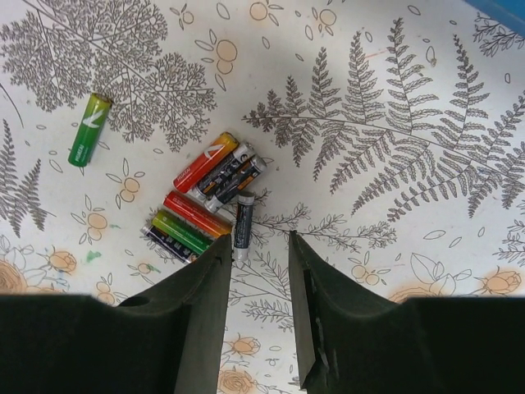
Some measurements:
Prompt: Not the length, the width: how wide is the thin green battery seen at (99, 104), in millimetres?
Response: Maybe 11 mm.

